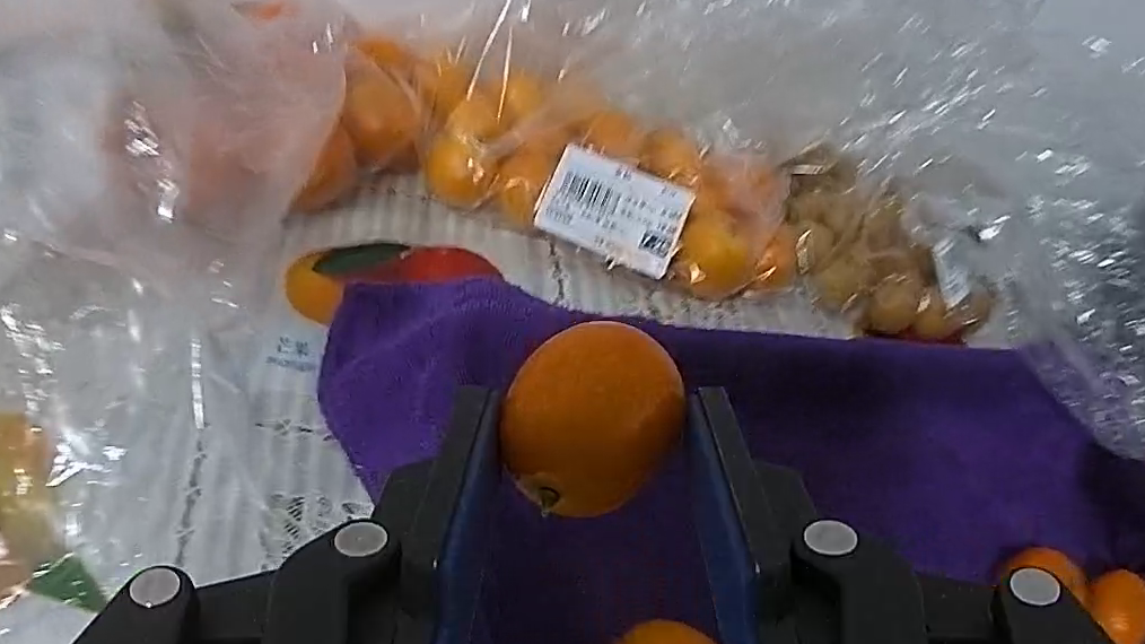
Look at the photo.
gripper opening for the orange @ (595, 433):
3.4 cm
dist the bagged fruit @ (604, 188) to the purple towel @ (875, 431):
15.1 cm
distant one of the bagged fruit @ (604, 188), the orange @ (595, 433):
the bagged fruit
